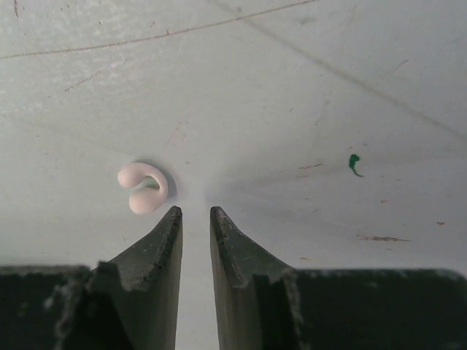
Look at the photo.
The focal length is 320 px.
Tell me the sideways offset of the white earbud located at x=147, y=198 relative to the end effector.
Around 2.5 centimetres left.
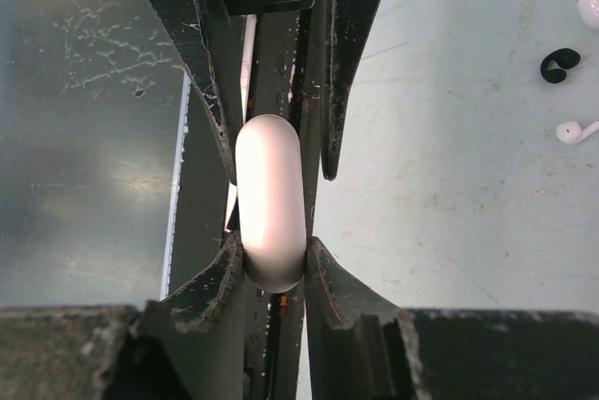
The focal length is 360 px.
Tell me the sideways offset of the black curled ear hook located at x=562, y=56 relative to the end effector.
Around 22.9 centimetres right.
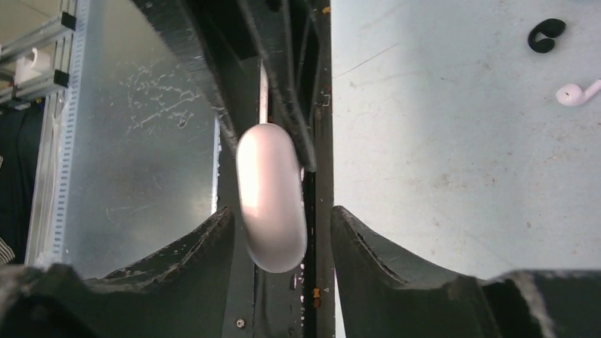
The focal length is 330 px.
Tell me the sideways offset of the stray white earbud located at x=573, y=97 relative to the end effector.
Around 22.7 centimetres right.
